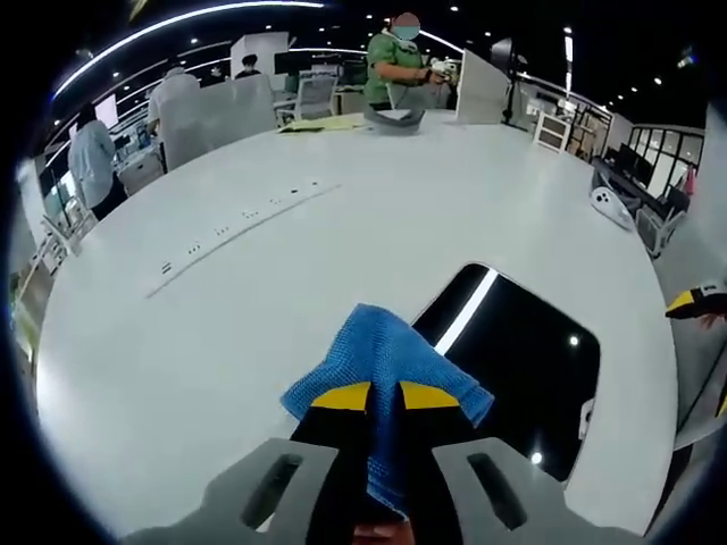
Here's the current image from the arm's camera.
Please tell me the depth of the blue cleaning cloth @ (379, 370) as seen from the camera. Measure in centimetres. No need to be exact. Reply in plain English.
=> About 12 cm.
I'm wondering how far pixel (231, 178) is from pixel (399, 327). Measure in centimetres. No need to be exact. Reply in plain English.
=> Approximately 42 cm.
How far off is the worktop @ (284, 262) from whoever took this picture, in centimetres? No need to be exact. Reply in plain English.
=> About 21 cm.
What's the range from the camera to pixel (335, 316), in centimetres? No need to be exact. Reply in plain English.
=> I'd estimate 17 cm.
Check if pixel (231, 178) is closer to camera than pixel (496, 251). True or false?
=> false
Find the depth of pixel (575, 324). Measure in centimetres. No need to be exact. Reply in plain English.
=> Roughly 16 cm from the viewpoint.
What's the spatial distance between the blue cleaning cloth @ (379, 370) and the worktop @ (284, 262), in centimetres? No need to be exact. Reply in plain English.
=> About 14 cm, straight-line.
